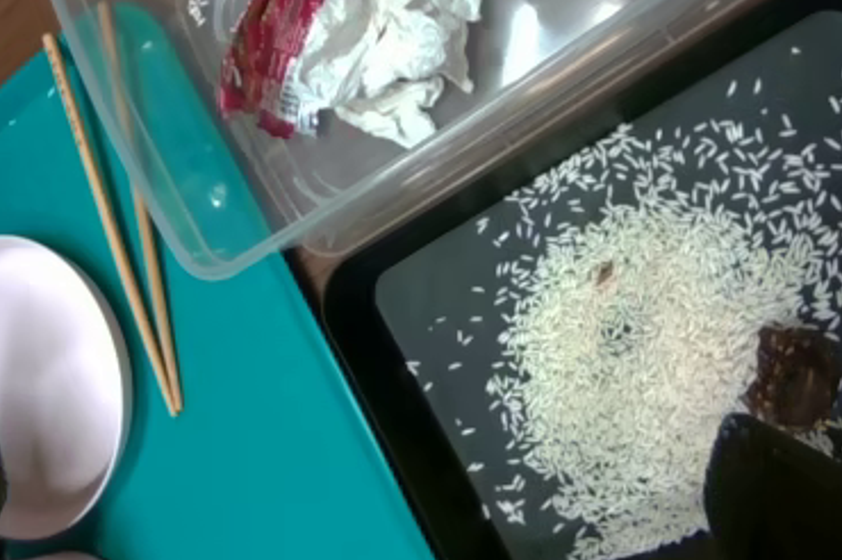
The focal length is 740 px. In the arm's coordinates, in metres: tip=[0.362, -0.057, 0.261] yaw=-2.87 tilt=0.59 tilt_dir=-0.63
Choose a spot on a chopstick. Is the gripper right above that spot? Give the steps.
Chopstick: pixel (96, 176)
Going straight down, the gripper lands at: (574, 269)
Gap right in the image ≈ -0.272 m
Gap up in the image ≈ 0.045 m
Image right, in the arm's axes = (cos(yaw), sin(yaw)) = (cos(-2.87), sin(-2.87)) = (-0.963, -0.268)
Image up, in the arm's axes = (-sin(yaw), cos(yaw)) = (0.268, -0.963)
Move = gap right × image right + gap up × image up = -0.272 × (-0.963, -0.268) + 0.045 × (0.268, -0.963) = (0.274, 0.030) m
Goal = tip + move = (0.362, -0.057) + (0.274, 0.030) = (0.636, -0.027) m
Distance to move = √(0.274² + 0.030²) = 0.276 m
Lined up (within 0.02 m)? 0.276 ≥ 0.02, so no
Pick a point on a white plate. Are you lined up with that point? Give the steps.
White plate: pixel (17, 342)
Going straight down, the gripper lands at: (574, 269)
Gap right in the image ≈ -0.347 m
Gap up in the image ≈ -0.062 m
Image right, in the arm's axes = (cos(yaw), sin(yaw)) = (cos(-2.87), sin(-2.87)) = (-0.963, -0.268)
Image up, in the arm's axes = (-sin(yaw), cos(yaw)) = (0.268, -0.963)
Move = gap right × image right + gap up × image up = -0.347 × (-0.963, -0.268) + (-0.062) × (0.268, -0.963) = (0.318, 0.153) m
Goal = tip + move = (0.362, -0.057) + (0.318, 0.153) = (0.680, 0.096) m
Distance to move = √(0.318² + 0.153²) = 0.353 m
Lined up (within 0.02 m)? 0.353 ≥ 0.02, so no
